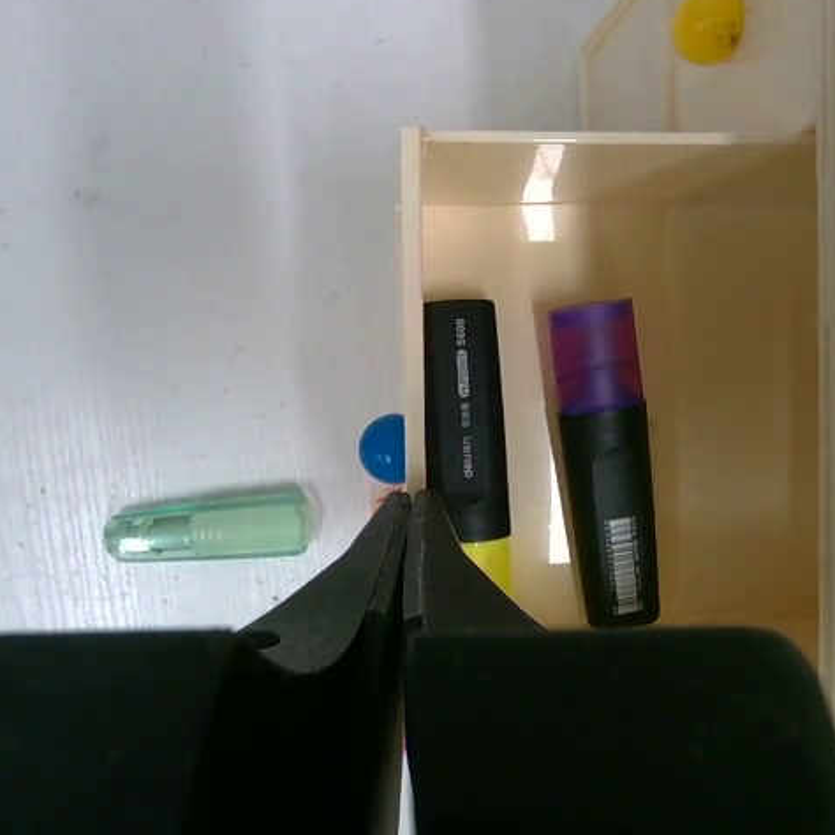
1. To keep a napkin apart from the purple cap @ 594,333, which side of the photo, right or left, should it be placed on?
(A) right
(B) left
B
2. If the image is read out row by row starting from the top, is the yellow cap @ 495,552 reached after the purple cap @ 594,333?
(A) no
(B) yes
B
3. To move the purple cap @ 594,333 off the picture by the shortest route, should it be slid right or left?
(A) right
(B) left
A
